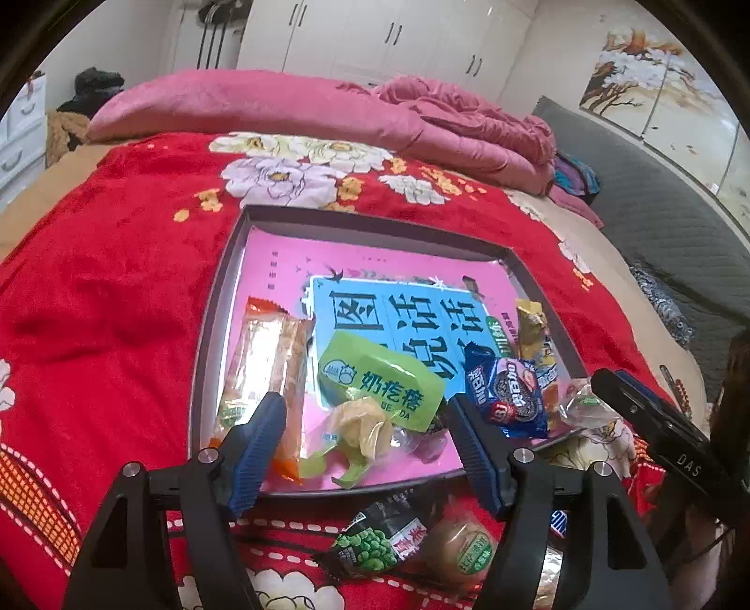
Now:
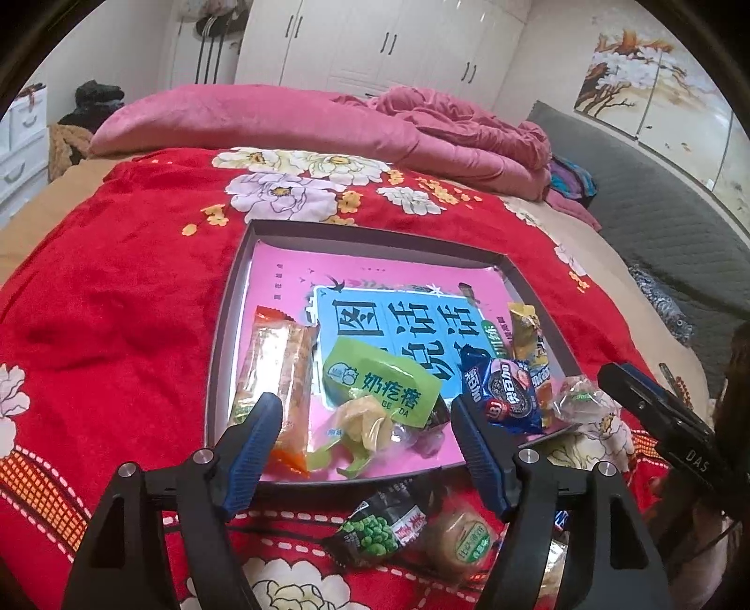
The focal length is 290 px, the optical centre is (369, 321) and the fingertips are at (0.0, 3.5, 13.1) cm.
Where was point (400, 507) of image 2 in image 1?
[399, 519]
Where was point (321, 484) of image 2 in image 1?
[314, 495]
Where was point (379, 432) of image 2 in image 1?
[379, 437]
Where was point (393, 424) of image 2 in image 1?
[393, 428]
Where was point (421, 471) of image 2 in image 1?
[422, 478]
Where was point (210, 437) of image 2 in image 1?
[194, 439]
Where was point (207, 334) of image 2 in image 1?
[196, 327]
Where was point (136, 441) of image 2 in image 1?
[120, 441]
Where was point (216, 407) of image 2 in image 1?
[202, 408]
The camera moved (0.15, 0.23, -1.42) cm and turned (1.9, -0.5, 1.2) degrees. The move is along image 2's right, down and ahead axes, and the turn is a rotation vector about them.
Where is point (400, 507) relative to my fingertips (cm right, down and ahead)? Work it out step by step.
Match in image 1: (399, 519)
Lens distortion: too large to triangulate
Depth ≈ 12.3 cm
Right of the camera ≈ 1.5 cm
Down from the camera ≈ 9.3 cm
Offset = (right, down, depth) − fingertips = (1.5, 9.3, 12.3) − (0.0, 3.5, 13.1) = (1.5, 5.8, -0.8) cm
Is that point where the fingertips would close? no
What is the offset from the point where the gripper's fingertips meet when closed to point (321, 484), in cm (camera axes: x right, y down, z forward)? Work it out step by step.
Match in image 1: (314, 495)
Lens distortion: too large to triangulate
Depth ≈ 11.8 cm
Right of the camera ≈ -2.2 cm
Down from the camera ≈ 7.5 cm
Offset = (right, down, depth) − fingertips = (-2.2, 7.5, 11.8) − (0.0, 3.5, 13.1) = (-2.2, 4.0, -1.3) cm
Is that point where the fingertips would close? no
